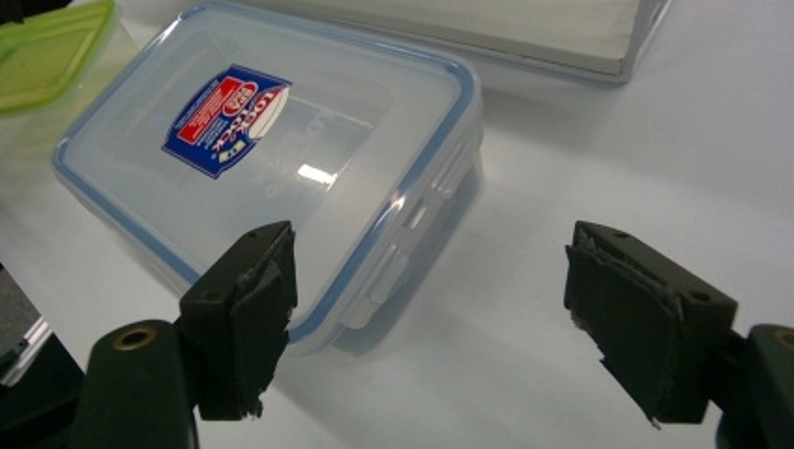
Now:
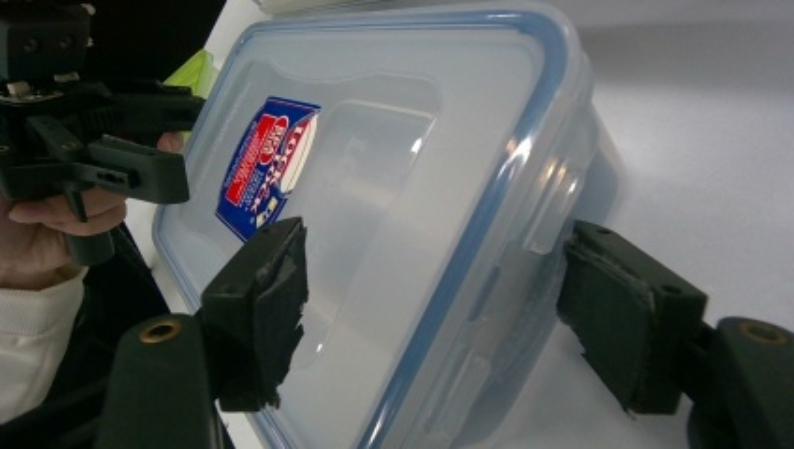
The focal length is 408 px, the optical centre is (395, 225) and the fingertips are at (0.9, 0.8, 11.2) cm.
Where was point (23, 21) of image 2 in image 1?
out of view
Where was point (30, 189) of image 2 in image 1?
out of view
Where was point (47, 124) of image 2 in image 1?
out of view
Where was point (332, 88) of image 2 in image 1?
[301, 73]
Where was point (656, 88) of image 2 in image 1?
[507, 130]
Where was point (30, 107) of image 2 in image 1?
out of view
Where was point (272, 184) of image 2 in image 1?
[239, 131]
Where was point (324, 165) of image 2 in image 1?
[291, 127]
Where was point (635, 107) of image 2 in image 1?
[494, 139]
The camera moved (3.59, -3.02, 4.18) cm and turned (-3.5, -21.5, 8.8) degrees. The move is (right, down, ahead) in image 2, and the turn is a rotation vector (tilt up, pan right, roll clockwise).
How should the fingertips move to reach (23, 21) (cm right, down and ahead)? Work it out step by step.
Same point in image 1: out of view, so can't triangulate
Depth by eye ≈ 19.7 cm
Right of the camera = (x − centre x) × depth / focal length = (23 − 395) × 19.7 / 408 = -18.0 cm
Down from the camera = (y − centre y) × depth / focal length = (21 − 225) × 19.7 / 408 = -9.8 cm
From the fingertips = (right, down, depth) − fingertips = (-18.0, -9.8, 19.7) − (0.9, 0.8, 11.2) = (-18.9, -10.6, 8.5) cm
Between the fingers? no
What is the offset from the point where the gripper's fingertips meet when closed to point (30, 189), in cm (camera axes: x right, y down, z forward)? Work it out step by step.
Same point in image 1: out of view, so can't triangulate
Depth by eye ≈ 17.0 cm
Right of the camera ≈ -15.4 cm
Down from the camera ≈ -1.5 cm
From the fingertips = (right, down, depth) − fingertips = (-15.4, -1.5, 17.0) − (0.9, 0.8, 11.2) = (-16.3, -2.3, 5.8) cm
Between the fingers? no
